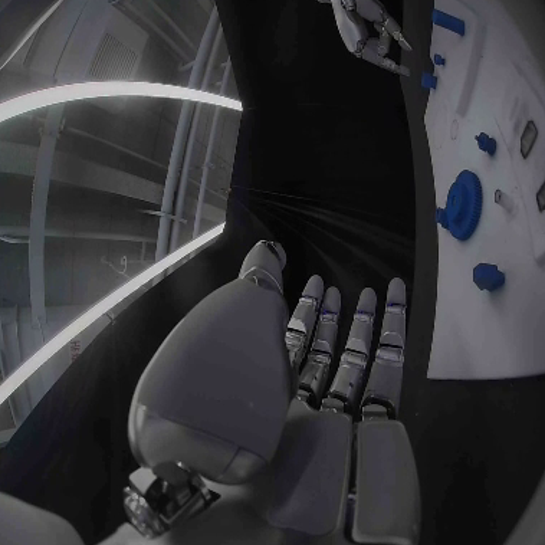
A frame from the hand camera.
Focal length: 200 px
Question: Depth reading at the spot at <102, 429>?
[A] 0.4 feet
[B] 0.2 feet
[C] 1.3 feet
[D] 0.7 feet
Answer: C

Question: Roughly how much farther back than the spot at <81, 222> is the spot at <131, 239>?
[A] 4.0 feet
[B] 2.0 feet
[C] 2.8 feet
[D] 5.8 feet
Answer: B

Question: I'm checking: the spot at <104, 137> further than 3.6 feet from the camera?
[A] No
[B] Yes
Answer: B

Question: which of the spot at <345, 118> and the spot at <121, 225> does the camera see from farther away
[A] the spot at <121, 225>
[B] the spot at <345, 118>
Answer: A

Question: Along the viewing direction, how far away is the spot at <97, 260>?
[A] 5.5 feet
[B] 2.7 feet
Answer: A

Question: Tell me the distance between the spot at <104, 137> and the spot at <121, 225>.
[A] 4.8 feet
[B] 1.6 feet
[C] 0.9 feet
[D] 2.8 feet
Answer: D

